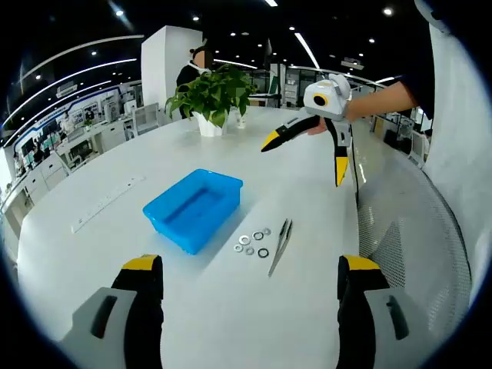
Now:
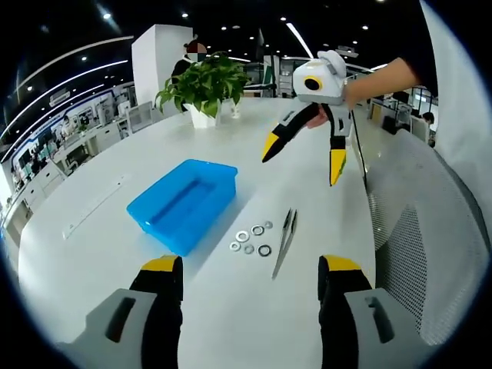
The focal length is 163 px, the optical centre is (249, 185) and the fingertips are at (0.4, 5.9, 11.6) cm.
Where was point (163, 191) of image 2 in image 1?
[176, 196]
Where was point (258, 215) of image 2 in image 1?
[259, 223]
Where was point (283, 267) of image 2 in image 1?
[278, 268]
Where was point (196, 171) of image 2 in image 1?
[205, 180]
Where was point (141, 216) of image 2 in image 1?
[156, 217]
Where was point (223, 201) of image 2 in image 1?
[228, 208]
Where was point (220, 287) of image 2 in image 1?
[224, 282]
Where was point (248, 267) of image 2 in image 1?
[249, 267]
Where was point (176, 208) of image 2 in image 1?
[186, 212]
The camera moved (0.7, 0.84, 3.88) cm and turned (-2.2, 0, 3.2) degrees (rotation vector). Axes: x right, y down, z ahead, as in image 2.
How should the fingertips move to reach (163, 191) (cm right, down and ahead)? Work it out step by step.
In image 1: (176, 196)
Lens distortion: too large to triangulate
Depth: about 26.8 cm
Right of the camera: about -15.7 cm
Down from the camera: about 1.1 cm
Offset = (right, down, depth) - fingertips = (-15.7, 1.1, 26.8) - (0.4, 5.9, 11.6) = (-16.1, -4.8, 15.2) cm
Between the fingers? no
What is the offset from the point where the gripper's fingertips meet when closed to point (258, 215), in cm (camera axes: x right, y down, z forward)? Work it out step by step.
In image 1: (259, 223)
Lens distortion: small
Corrected for the turn = (259, 223) rotated by (2.2, 0, -3.2) degrees = (261, 216)
Disparity in x = 261 - 258 = 3 px, too small to triangulate
Depth: about 25.6 cm
Right of the camera: about 1.5 cm
Down from the camera: about 4.9 cm
Offset = (right, down, depth) - fingertips = (1.5, 4.9, 25.6) - (0.4, 5.9, 11.6) = (1.1, -1.0, 14.0) cm
Between the fingers? no
